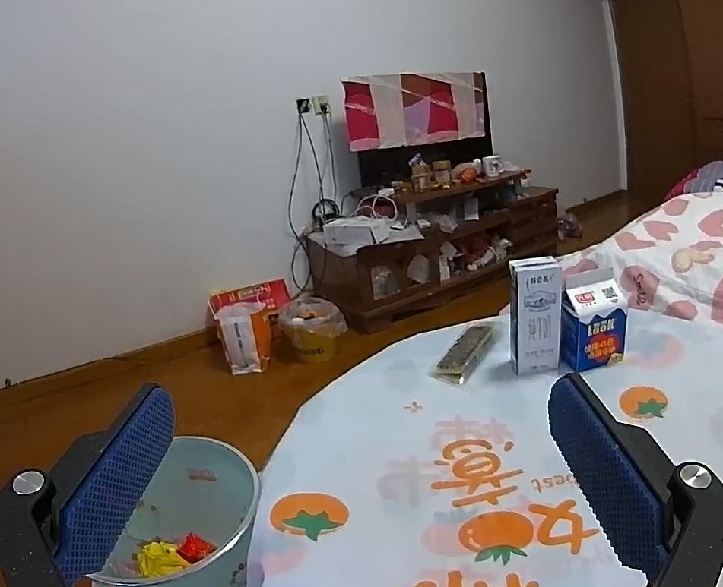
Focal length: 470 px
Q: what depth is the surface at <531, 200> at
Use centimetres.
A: 251.8 centimetres
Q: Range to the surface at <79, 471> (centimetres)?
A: 7.5 centimetres
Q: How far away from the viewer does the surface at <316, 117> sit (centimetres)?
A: 221.3 centimetres
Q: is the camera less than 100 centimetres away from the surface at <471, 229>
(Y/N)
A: N
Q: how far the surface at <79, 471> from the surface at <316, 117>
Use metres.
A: 2.328 metres
